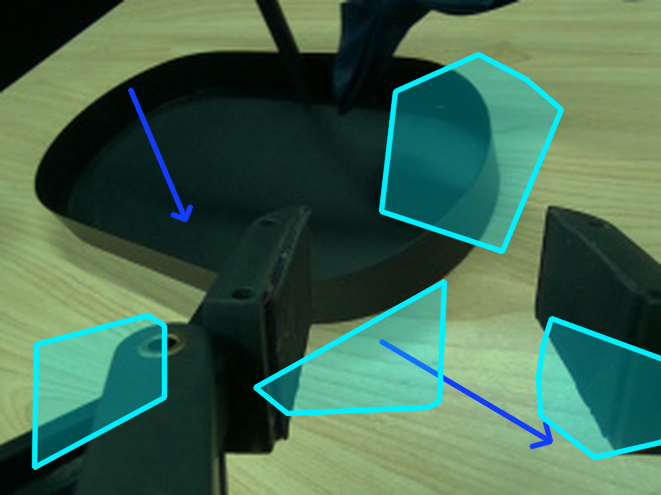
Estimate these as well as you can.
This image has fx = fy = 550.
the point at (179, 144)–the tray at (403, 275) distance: 220 mm.
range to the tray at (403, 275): 213 mm.
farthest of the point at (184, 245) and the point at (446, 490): The point at (184, 245).
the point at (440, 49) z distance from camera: 347 mm.
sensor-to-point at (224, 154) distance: 344 mm.
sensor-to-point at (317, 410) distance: 209 mm.
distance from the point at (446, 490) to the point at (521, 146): 166 mm.
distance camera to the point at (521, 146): 262 mm.
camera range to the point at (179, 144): 373 mm.
